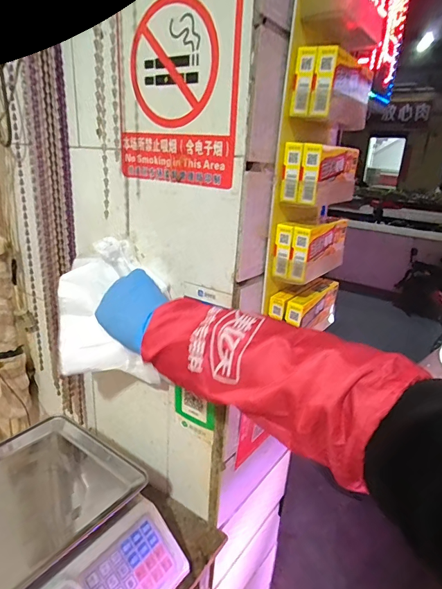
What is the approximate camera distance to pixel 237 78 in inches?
16.93

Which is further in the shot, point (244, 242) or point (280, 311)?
point (280, 311)

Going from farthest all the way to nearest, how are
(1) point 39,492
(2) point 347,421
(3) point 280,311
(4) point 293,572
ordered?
1. (4) point 293,572
2. (1) point 39,492
3. (3) point 280,311
4. (2) point 347,421

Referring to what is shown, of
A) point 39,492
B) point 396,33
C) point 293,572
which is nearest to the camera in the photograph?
point 39,492

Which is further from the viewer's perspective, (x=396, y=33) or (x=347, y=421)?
(x=396, y=33)

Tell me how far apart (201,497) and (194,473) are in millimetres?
43

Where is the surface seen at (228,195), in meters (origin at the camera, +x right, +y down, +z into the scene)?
(0.010, -0.121, 0.474)

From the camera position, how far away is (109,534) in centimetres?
51.8

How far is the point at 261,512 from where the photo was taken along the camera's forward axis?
89.5 cm

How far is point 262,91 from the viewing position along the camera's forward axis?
1.434 ft

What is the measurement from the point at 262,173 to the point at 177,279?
19.0 cm

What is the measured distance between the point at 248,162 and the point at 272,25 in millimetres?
143

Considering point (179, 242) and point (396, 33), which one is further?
point (396, 33)

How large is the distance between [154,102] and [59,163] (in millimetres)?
208

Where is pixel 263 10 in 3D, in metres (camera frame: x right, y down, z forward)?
(0.045, -0.301, 0.410)

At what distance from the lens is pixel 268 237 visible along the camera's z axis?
528 millimetres

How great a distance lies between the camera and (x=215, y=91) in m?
0.452

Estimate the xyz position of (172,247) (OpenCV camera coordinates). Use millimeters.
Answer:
(-69, -67, 551)

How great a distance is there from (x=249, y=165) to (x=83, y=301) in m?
0.318

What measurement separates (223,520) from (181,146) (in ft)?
2.112

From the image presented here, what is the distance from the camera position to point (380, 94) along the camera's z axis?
1.469 meters

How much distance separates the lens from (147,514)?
22.02 inches

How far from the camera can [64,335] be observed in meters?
0.588
